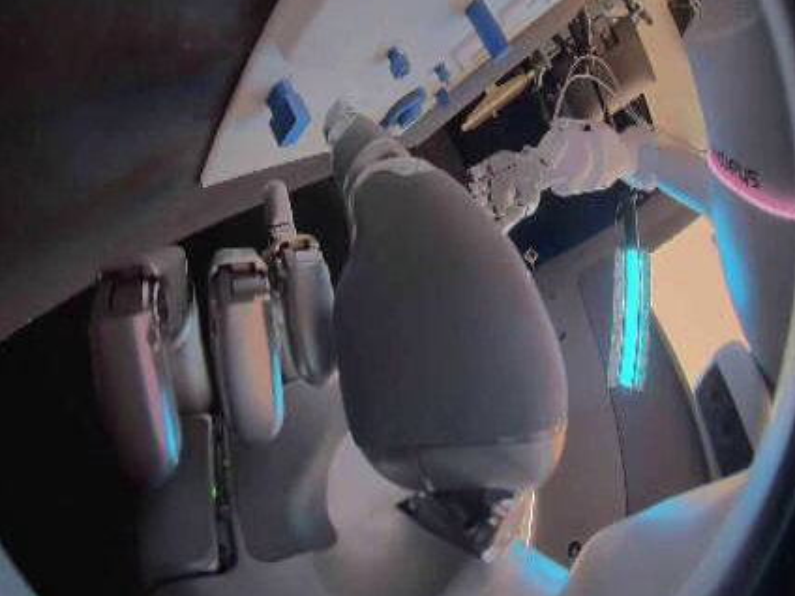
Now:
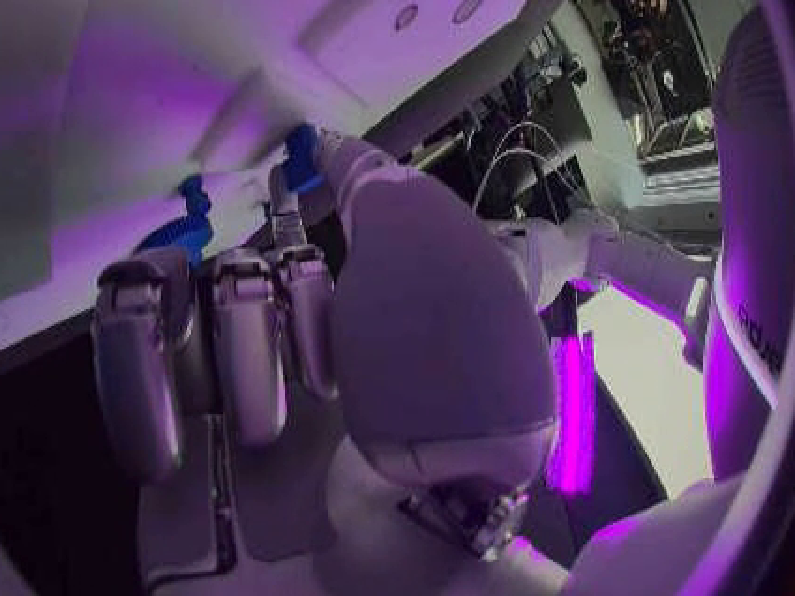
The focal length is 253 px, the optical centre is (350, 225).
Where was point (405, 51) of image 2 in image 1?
[525, 14]
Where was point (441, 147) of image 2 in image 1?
[512, 86]
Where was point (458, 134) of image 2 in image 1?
[529, 72]
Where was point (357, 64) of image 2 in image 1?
[510, 20]
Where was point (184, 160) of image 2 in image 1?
[448, 51]
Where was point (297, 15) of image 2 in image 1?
[503, 3]
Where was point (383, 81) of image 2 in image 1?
[512, 27]
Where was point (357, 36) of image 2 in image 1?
[515, 11]
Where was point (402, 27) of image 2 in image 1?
[528, 6]
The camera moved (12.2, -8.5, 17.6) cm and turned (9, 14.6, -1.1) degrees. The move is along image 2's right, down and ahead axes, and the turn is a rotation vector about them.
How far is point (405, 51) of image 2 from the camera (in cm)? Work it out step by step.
Match in image 1: (525, 14)
Lens distortion: too large to triangulate
Depth ≈ 13.5 cm
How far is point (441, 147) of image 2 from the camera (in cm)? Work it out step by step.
Match in image 1: (512, 86)
Lens distortion: too large to triangulate
Depth ≈ 146.4 cm
